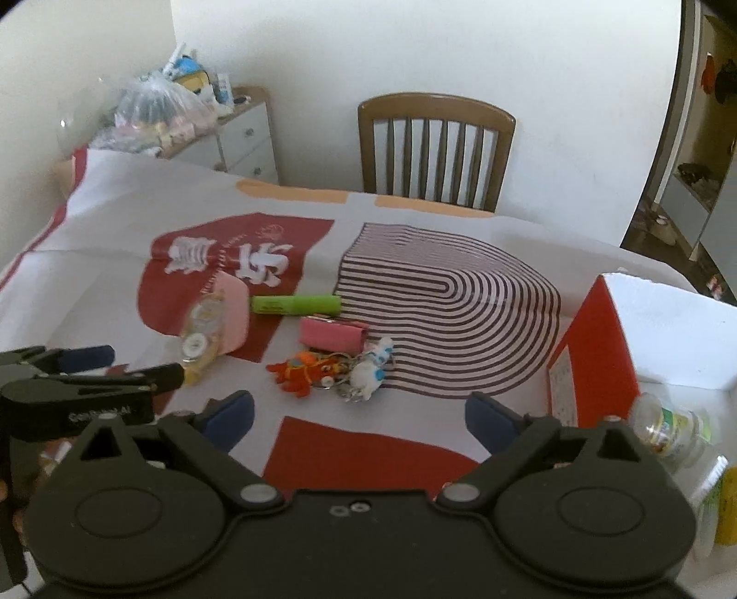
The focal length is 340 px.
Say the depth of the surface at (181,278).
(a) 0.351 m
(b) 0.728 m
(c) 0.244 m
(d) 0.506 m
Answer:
(a) 0.351 m
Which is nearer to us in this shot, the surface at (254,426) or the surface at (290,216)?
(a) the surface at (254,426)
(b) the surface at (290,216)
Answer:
(a) the surface at (254,426)
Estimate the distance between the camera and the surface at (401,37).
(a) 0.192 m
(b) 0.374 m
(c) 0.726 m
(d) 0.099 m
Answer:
(c) 0.726 m
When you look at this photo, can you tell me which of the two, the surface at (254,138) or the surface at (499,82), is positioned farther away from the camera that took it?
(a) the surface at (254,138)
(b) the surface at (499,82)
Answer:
(a) the surface at (254,138)
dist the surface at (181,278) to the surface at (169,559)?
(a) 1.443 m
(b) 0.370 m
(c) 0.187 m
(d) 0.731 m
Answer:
(b) 0.370 m
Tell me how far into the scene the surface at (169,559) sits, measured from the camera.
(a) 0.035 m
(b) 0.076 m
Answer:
(a) 0.035 m
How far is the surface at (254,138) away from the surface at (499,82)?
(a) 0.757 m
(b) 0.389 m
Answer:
(a) 0.757 m
